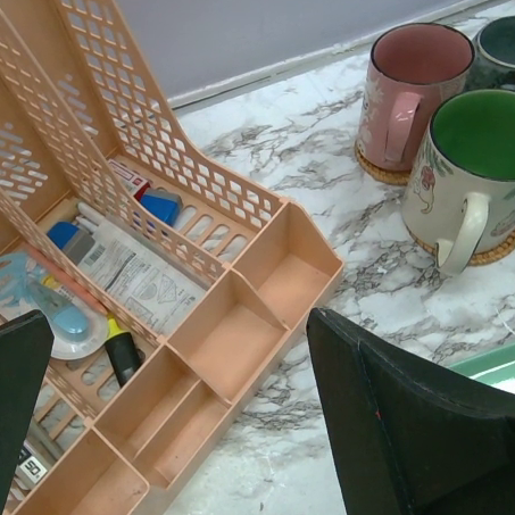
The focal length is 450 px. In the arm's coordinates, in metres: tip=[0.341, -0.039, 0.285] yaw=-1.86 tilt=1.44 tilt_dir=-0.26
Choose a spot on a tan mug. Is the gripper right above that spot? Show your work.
Tan mug: pixel (487, 162)
Spot straight below the gripper: (245, 455)
Gap right in the image ≈ 0.235 m
Gap up in the image ≈ 0.220 m
Image right, in the arm's axes = (cos(yaw), sin(yaw)) = (cos(-1.86), sin(-1.86)) = (-0.285, -0.958)
Image up, in the arm's axes = (-sin(yaw), cos(yaw)) = (0.958, -0.285)
Move = gap right * image right + gap up * image up = 0.235 * (-0.285, -0.958) + 0.220 * (0.958, -0.285) = (0.144, -0.288) m
Goal = tip + move = (0.341, -0.039) + (0.144, -0.288) = (0.485, -0.327) m
Distance to move = sqrt(0.144^2 + (-0.288)^2) = 0.322 m
Lined up (within 0.02 m)? 0.322 >= 0.02, so no
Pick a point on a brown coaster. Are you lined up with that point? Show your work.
Brown coaster: pixel (391, 177)
Spot straight below the gripper: (245, 455)
Gap right in the image ≈ 0.176 m
Gap up in the image ≈ 0.270 m
Image right, in the arm's axes = (cos(yaw), sin(yaw)) = (cos(-1.86), sin(-1.86)) = (-0.285, -0.958)
Image up, in the arm's axes = (-sin(yaw), cos(yaw)) = (0.958, -0.285)
Move = gap right * image right + gap up * image up = 0.176 * (-0.285, -0.958) + 0.270 * (0.958, -0.285) = (0.209, -0.246) m
Goal = tip + move = (0.341, -0.039) + (0.209, -0.246) = (0.550, -0.285) m
Distance to move = sqrt(0.209^2 + (-0.246)^2) = 0.323 m
Lined up (within 0.02 m)? 0.323 >= 0.02, so no
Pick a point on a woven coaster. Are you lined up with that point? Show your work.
Woven coaster: pixel (489, 257)
Spot straight below the gripper: (245, 455)
Gap right in the image ≈ 0.242 m
Gap up in the image ≈ 0.163 m
Image right, in the arm's axes = (cos(yaw), sin(yaw)) = (cos(-1.86), sin(-1.86)) = (-0.285, -0.958)
Image up, in the arm's axes = (-sin(yaw), cos(yaw)) = (0.958, -0.285)
Move = gap right * image right + gap up * image up = 0.242 * (-0.285, -0.958) + 0.163 * (0.958, -0.285) = (0.087, -0.278) m
Goal = tip + move = (0.341, -0.039) + (0.087, -0.278) = (0.428, -0.317) m
Distance to move = sqrt(0.087^2 + (-0.278)^2) = 0.291 m
Lined up (within 0.02 m)? 0.291 >= 0.02, so no
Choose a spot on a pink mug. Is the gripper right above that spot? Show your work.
Pink mug: pixel (421, 61)
Spot straight below the gripper: (245, 455)
Gap right in the image ≈ 0.199 m
Gap up in the image ≈ 0.325 m
Image right, in the arm's axes = (cos(yaw), sin(yaw)) = (cos(-1.86), sin(-1.86)) = (-0.285, -0.958)
Image up, in the arm's axes = (-sin(yaw), cos(yaw)) = (0.958, -0.285)
Move = gap right * image right + gap up * image up = 0.199 * (-0.285, -0.958) + 0.325 * (0.958, -0.285) = (0.255, -0.283) m
Goal = tip + move = (0.341, -0.039) + (0.255, -0.283) = (0.596, -0.322) m
Distance to move = sqrt(0.255^2 + (-0.283)^2) = 0.381 m
Lined up (within 0.02 m)? 0.381 >= 0.02, so no
